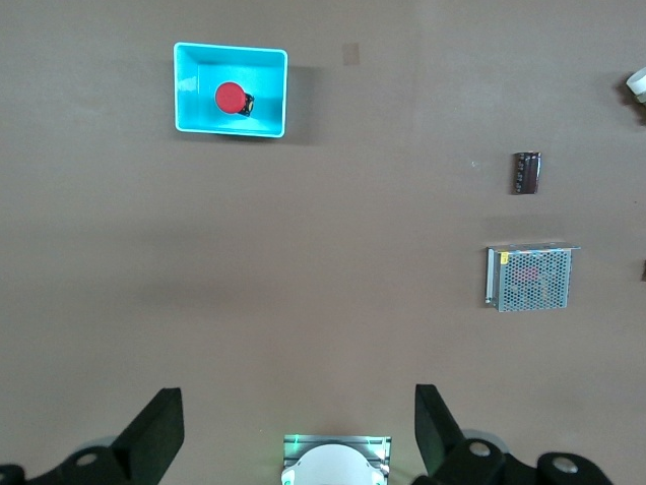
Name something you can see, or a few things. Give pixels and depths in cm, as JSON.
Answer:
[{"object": "red button", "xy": [230, 98], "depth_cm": 50.0}]

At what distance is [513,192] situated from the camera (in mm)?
609

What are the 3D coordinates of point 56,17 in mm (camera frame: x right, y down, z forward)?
(-370, -312, 550)

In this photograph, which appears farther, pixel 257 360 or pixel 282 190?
pixel 257 360

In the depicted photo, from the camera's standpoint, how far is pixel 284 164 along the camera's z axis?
0.597 meters

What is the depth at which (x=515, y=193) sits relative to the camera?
1.999ft

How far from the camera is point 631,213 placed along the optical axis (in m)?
0.617

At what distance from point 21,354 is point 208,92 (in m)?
0.543

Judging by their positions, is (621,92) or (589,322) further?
(589,322)

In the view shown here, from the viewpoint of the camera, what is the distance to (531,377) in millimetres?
683

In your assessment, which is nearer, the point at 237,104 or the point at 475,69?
the point at 237,104

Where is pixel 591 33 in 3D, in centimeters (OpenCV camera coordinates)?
(38.4, -29.9, 55.7)

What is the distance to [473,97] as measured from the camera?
22.69 inches

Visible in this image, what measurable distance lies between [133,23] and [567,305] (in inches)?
31.43

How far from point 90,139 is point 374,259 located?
1.533ft

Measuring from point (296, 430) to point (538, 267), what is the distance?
496 millimetres

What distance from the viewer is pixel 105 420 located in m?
0.697

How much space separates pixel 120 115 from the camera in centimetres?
57.9
